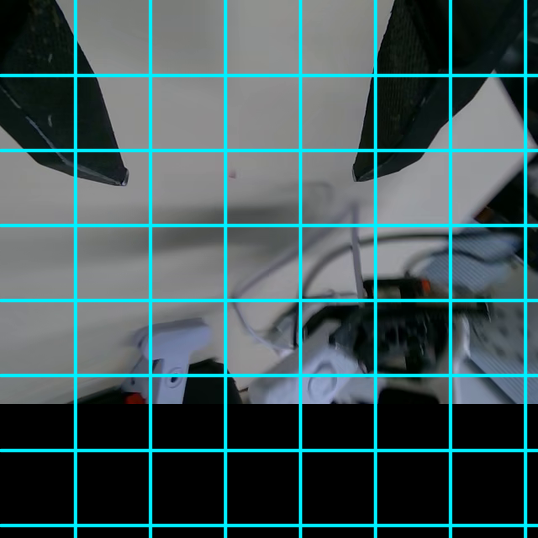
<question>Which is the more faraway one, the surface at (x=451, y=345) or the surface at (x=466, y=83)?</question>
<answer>surface at (x=451, y=345)</answer>
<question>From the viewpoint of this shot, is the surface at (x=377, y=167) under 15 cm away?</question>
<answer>yes</answer>
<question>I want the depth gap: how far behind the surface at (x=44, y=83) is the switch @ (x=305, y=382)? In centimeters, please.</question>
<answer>11.4</answer>
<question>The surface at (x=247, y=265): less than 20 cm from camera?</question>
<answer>no</answer>
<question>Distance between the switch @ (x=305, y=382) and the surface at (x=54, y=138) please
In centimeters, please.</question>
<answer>16.9</answer>
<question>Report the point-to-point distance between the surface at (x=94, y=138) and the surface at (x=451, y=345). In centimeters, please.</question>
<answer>21.9</answer>
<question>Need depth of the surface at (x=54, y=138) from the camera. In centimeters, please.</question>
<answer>6.9</answer>
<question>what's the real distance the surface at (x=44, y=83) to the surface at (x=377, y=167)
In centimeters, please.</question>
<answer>7.5</answer>
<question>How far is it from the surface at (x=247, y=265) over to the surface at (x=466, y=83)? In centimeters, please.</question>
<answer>27.5</answer>
